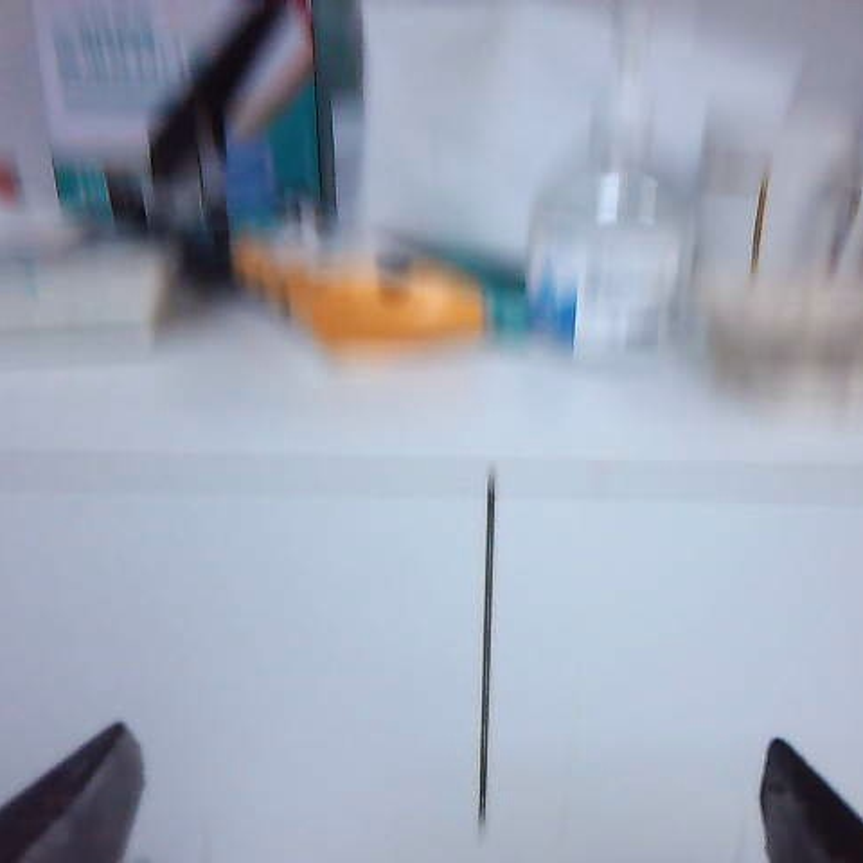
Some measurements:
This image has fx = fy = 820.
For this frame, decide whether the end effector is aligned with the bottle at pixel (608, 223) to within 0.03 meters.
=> no
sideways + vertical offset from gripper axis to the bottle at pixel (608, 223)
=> right: 0.042 meters and down: 0.037 meters
